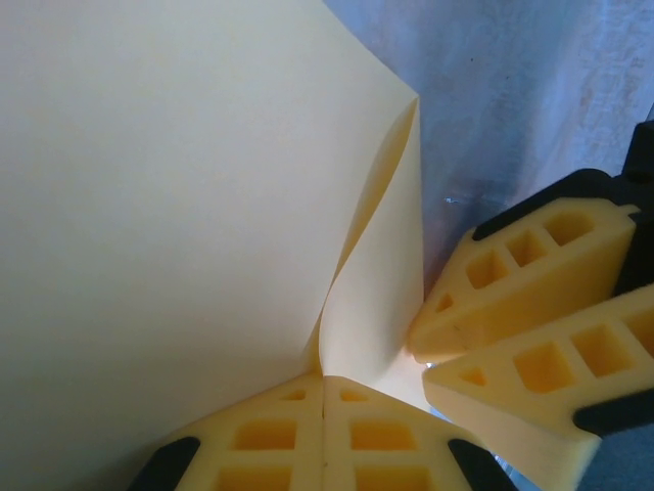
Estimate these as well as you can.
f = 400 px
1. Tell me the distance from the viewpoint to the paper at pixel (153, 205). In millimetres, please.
54
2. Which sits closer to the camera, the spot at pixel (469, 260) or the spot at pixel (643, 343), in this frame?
spot at pixel (643, 343)
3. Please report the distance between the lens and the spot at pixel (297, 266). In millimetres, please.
79
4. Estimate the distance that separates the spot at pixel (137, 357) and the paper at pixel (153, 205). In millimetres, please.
23
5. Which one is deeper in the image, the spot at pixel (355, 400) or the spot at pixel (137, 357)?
spot at pixel (355, 400)
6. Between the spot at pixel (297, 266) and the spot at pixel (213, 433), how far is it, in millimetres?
33
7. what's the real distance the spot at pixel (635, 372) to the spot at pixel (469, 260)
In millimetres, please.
45
